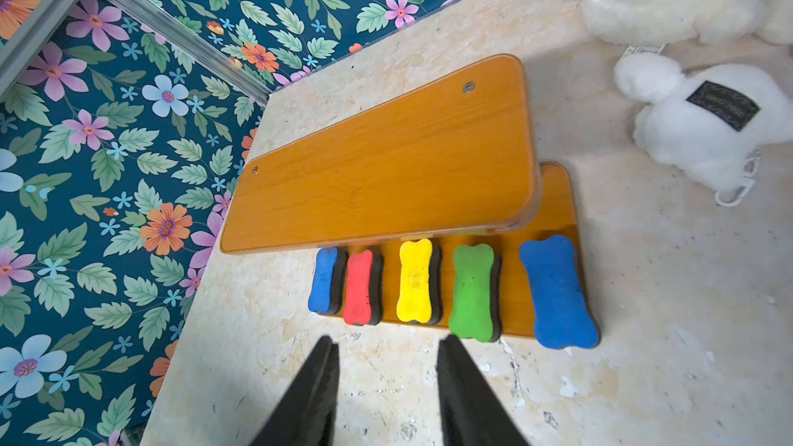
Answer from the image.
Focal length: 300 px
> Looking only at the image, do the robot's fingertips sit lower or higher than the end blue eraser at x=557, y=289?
lower
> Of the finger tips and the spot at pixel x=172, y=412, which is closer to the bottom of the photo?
the spot at pixel x=172, y=412
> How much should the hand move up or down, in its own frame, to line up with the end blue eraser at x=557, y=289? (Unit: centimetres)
down 7.1 cm
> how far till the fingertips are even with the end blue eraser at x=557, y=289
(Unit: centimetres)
9.5 cm
